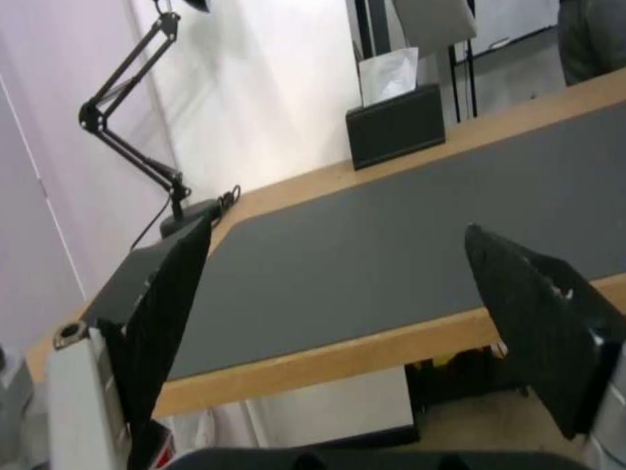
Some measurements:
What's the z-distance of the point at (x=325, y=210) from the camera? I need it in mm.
557mm
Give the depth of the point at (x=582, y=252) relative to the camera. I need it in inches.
10.5in
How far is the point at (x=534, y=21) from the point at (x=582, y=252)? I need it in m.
2.719m
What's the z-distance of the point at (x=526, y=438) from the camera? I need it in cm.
106.3cm
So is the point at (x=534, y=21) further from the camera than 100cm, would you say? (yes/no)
Yes
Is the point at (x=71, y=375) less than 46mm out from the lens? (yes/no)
No
